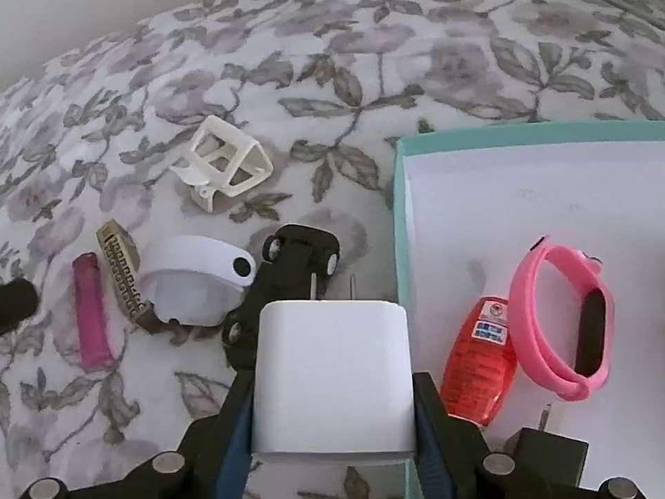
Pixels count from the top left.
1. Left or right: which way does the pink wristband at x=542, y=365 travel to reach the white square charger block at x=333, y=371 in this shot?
Left
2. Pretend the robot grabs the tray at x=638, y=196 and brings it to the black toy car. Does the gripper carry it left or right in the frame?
Left
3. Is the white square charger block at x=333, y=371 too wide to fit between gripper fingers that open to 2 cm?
Yep
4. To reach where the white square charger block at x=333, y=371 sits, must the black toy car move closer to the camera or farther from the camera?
Closer
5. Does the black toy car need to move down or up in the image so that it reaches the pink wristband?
Down
